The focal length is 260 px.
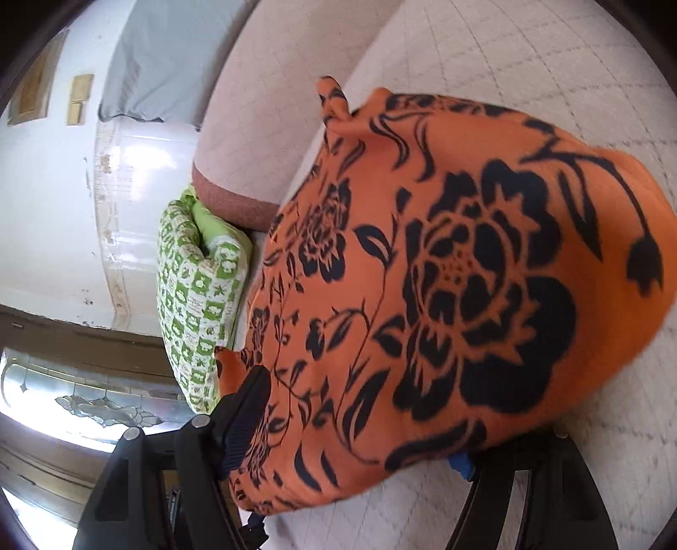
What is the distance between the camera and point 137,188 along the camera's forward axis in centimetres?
65.2

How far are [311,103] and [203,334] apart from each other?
0.557 meters

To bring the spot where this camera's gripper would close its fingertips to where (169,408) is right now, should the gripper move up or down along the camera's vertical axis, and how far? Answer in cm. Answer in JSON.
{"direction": "down", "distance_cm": 46.0}

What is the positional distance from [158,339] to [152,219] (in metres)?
0.623

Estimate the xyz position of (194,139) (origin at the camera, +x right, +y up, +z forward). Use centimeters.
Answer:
(-46.8, 49.7, 60.8)

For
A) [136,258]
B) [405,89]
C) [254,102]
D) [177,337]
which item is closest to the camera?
[405,89]

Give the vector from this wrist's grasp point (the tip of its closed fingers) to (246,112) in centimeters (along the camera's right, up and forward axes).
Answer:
(-19.6, 41.0, 27.2)

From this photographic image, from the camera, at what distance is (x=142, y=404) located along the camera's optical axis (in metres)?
0.827

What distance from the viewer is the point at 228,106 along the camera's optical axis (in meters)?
0.411

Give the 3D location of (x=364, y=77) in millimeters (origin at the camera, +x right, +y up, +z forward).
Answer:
(30, 306, 264)

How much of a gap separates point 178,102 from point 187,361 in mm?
690

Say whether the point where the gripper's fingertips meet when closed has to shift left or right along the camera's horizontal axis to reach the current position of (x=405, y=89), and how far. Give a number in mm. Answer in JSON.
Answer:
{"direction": "right", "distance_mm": 57}

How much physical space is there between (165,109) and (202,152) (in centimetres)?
20.0

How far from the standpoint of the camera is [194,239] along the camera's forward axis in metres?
0.494

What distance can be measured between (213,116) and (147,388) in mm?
1121

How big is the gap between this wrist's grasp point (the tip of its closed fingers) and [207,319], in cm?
51.5

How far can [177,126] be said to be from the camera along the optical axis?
0.552 meters

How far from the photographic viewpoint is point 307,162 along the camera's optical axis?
0.399 m

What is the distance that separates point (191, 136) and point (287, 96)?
44.7 cm

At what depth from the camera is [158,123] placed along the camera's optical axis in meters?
0.519

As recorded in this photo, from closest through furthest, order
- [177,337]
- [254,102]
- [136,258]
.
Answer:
[254,102] < [177,337] < [136,258]

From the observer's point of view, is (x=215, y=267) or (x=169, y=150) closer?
(x=215, y=267)

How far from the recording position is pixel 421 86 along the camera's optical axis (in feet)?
0.517

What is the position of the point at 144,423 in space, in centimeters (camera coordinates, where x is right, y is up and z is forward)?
(-85.7, -54.4, 78.1)

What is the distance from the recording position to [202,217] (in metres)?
0.524

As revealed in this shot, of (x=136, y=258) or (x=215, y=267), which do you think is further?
(x=136, y=258)

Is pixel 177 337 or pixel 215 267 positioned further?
pixel 177 337
